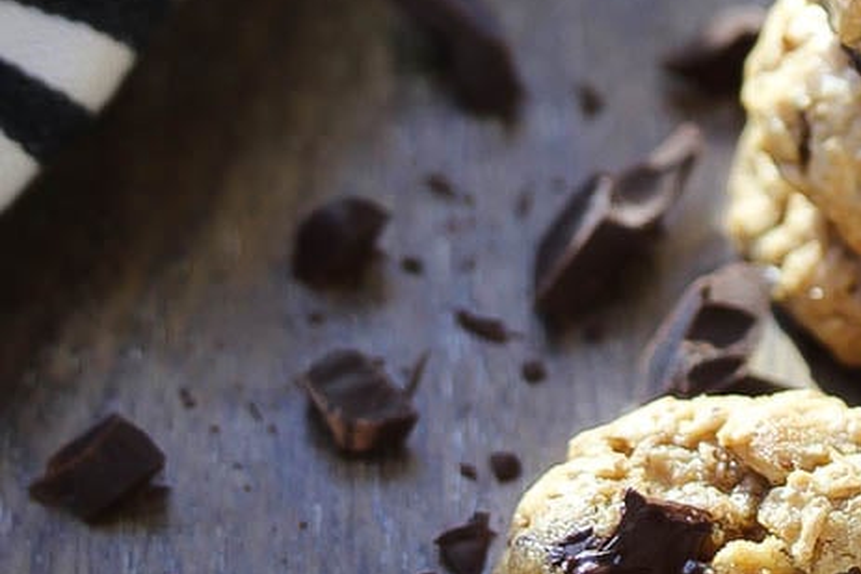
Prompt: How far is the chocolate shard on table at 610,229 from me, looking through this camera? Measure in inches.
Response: about 15.9 inches

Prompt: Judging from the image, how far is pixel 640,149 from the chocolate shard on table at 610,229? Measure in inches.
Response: about 0.9 inches

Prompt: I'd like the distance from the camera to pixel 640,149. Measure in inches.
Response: about 16.8 inches

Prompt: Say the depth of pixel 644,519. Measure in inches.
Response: about 14.0 inches

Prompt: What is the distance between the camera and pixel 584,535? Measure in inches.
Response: about 14.1 inches

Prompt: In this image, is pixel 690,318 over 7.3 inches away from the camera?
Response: yes

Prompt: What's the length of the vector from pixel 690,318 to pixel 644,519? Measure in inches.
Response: about 1.7 inches

